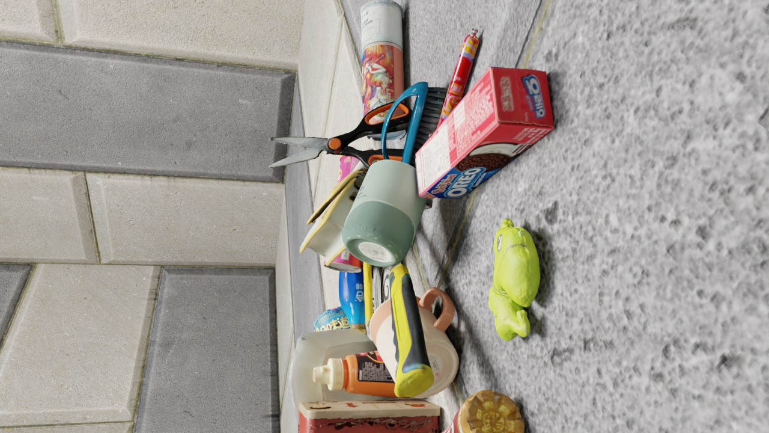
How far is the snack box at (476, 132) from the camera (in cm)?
55.2
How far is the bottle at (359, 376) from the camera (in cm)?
72.8
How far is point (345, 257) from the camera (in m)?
0.967
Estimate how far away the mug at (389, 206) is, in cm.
66.9
